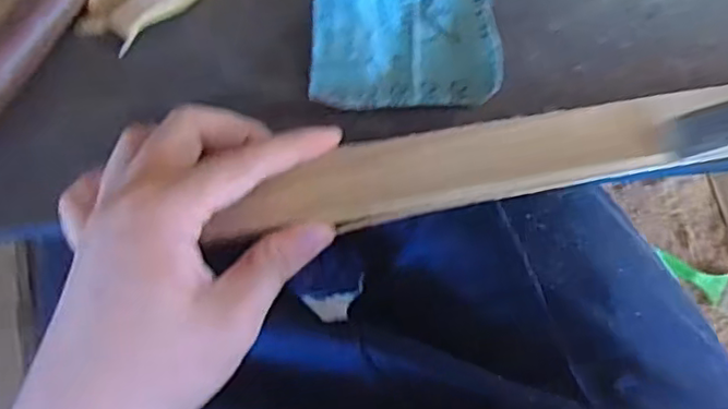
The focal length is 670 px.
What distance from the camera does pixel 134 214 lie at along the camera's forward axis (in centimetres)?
24.8

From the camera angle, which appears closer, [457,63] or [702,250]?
[457,63]

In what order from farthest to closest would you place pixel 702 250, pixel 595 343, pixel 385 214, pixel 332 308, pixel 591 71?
pixel 702 250
pixel 332 308
pixel 595 343
pixel 591 71
pixel 385 214

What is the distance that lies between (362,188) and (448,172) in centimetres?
3.9

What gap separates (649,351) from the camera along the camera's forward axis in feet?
1.22

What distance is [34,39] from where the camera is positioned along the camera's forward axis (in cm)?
34.2

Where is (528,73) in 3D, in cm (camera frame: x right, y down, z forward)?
(8.3, -6.6, 32.9)

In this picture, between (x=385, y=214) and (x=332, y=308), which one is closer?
(x=385, y=214)

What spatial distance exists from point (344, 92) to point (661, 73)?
0.512 feet

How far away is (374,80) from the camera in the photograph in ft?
1.08

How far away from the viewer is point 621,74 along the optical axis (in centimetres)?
32.5

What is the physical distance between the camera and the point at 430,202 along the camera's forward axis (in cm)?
30.2

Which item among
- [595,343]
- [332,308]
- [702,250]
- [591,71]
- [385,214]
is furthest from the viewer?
[702,250]

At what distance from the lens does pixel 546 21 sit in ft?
1.13

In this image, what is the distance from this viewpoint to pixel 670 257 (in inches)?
40.61

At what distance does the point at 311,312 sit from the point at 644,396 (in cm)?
21.7

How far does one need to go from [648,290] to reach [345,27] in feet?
0.76

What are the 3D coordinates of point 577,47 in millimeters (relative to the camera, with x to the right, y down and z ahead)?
(110, -81, 335)

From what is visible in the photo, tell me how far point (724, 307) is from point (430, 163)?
0.87m

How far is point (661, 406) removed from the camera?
0.35 meters

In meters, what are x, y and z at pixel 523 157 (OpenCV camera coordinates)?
(0.073, -0.022, 0.300)

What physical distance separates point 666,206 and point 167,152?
0.98 meters

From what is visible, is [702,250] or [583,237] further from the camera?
[702,250]
